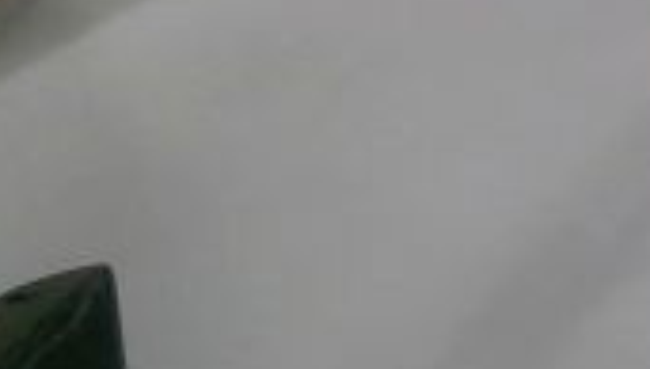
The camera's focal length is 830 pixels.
Query: how far apart the point at [207, 329] and the point at [127, 112]
Answer in cm. Round it. Digits only.
Result: 6
Query: Find the depth of the point at [5, 184]. Answer in cm. Round it. Digits only.
Result: 19
Query: Could you check which is nearer to the camera, the point at [28, 348] or the point at [207, 329]?
Result: point at [28, 348]
